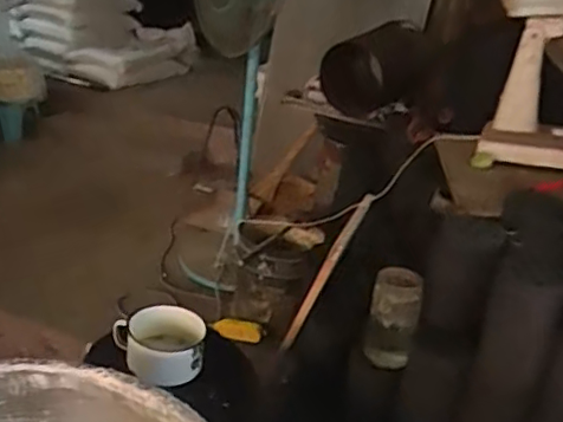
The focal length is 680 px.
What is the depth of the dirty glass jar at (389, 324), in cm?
120.9
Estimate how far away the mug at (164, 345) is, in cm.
126.2
